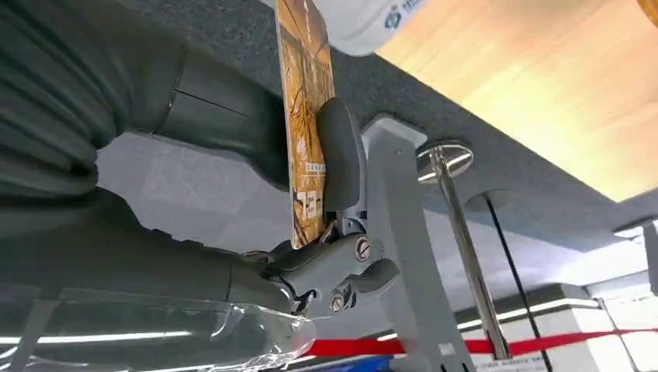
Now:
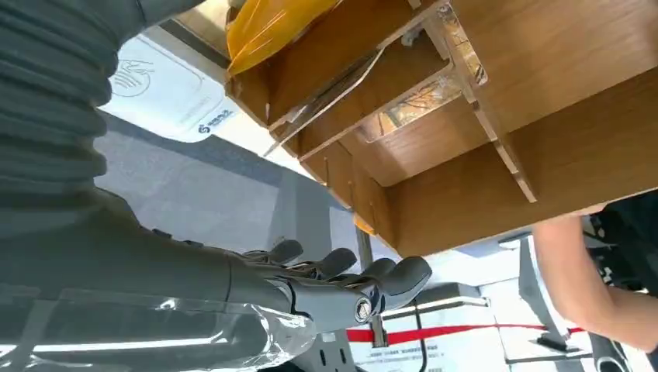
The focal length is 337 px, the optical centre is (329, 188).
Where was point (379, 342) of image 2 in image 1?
[500, 353]
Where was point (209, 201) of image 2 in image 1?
[289, 212]
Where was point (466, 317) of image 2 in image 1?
[579, 322]
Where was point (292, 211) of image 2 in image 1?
[384, 210]
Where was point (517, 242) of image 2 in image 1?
[639, 230]
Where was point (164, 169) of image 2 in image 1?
[246, 183]
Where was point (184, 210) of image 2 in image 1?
[266, 224]
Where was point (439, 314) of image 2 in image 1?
[543, 319]
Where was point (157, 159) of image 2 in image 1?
[239, 173]
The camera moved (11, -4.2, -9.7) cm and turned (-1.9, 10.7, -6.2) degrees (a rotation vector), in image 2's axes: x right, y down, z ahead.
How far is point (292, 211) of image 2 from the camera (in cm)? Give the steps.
Match in image 1: (384, 210)
Lens distortion: small
With the camera's turn undone = (384, 210) rotated by (1.9, -10.7, 6.2) degrees = (319, 201)
Parallax in x = 319 - 292 = 27 px
Pixels from centre = 319 - 329 = -10 px
Depth = (focal length · move right - pixels from centre · move ahead) / parallax = (337 · 11 - (-10) · (-9.7)) / 27 = (3707 - 97) / 27 = 3610 / 27 = 133.7 cm
